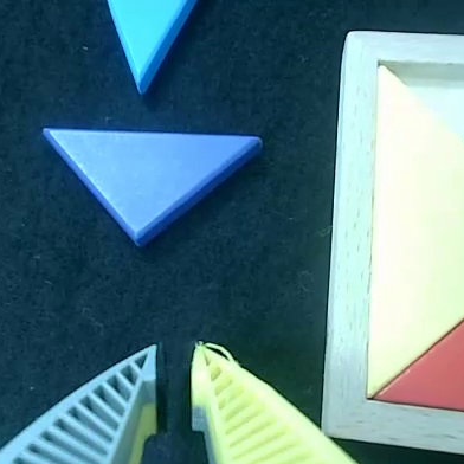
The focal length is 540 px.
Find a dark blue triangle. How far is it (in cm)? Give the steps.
Pixel: (148, 174)
Edge pixels: (149, 240), (152, 133)
Span in pixels = √((152 - 149)² + (240 - 133)²) = 107 px
True span ≈ 3.1 cm
Depth = focal length · true span / span in pixels = 540 · 3.1 / 107 = 15.6 cm
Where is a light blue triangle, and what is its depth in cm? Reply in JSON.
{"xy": [150, 33], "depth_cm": 17.0}
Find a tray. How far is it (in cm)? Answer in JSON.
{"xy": [343, 237], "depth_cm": 15.0}
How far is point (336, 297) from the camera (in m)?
0.147
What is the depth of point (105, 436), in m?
0.100
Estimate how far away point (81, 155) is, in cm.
15.8
